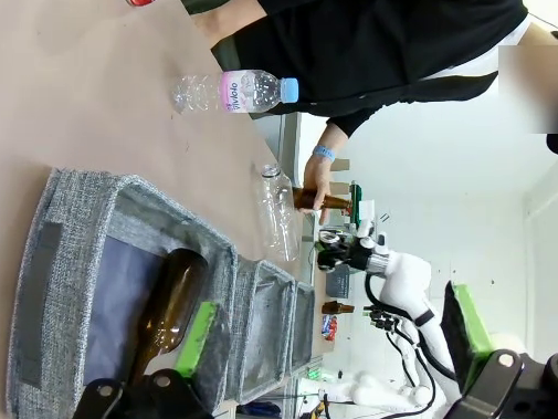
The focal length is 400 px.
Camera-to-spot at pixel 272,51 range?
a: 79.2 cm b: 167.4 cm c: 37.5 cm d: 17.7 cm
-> a
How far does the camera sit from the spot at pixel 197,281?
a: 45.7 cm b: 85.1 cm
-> a
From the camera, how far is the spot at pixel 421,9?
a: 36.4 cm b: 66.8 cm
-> b
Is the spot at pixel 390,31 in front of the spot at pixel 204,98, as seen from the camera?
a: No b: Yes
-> a
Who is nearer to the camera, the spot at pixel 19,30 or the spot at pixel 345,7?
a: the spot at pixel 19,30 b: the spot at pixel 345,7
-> a
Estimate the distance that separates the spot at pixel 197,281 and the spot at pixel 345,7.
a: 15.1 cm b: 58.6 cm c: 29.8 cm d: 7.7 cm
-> b
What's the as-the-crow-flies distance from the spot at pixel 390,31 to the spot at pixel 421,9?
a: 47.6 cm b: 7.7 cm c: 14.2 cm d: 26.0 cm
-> b
